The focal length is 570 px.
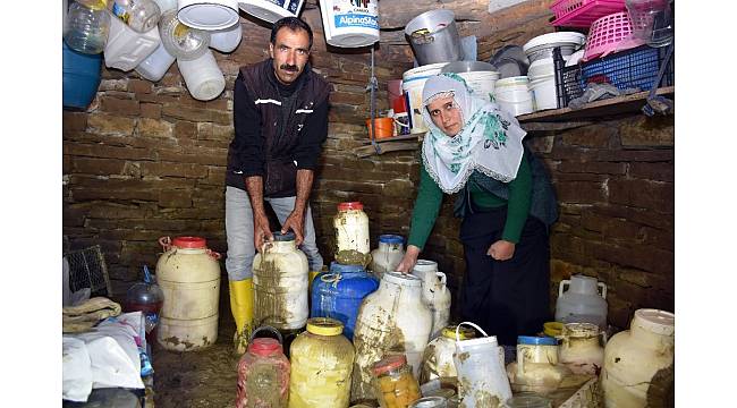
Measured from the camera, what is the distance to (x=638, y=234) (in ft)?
10.6

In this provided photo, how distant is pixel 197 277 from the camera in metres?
3.46

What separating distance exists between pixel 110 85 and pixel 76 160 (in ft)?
1.93

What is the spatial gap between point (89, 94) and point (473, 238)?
276 cm

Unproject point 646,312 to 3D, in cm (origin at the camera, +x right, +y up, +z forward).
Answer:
(105, -41, 213)

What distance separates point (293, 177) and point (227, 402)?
1421 mm

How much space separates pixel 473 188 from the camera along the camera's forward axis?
3.28 metres

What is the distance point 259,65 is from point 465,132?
1.31 m

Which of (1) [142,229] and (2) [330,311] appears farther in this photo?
(1) [142,229]

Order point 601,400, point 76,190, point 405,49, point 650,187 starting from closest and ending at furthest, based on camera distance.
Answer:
1. point 601,400
2. point 650,187
3. point 76,190
4. point 405,49

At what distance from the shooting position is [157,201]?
4316 millimetres

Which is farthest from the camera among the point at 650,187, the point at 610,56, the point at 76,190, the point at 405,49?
the point at 405,49

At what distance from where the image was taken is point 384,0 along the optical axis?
15.8 feet

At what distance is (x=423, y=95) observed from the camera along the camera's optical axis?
10.5 feet

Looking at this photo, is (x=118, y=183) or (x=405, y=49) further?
(x=405, y=49)

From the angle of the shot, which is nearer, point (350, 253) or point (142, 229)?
point (350, 253)

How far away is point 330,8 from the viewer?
4277 mm

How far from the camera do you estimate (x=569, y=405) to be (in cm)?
199

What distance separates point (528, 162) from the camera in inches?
125

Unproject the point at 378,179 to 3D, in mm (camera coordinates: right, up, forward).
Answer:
(85, 215, 4992)

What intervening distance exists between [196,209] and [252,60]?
125cm

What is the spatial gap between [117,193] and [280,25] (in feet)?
6.10

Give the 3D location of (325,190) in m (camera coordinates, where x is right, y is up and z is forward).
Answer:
(-0.36, 0.11, 4.81)
